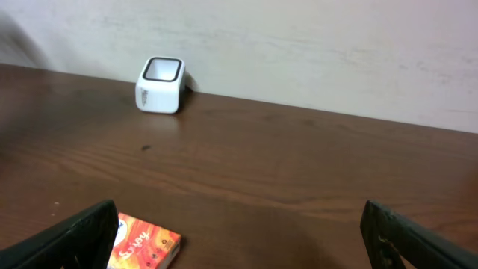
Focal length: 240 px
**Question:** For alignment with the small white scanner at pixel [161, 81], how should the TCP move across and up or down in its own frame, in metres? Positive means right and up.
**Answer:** [-0.154, -0.036]

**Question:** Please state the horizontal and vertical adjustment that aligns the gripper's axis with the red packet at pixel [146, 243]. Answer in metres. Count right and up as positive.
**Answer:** [-0.084, -0.113]

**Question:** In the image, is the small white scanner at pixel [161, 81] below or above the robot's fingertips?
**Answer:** above

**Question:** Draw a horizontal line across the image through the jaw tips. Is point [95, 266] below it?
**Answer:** yes

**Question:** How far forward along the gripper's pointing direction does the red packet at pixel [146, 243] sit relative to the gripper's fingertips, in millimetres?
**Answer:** 88

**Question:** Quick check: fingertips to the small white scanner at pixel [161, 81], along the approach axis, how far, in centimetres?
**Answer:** 41.2

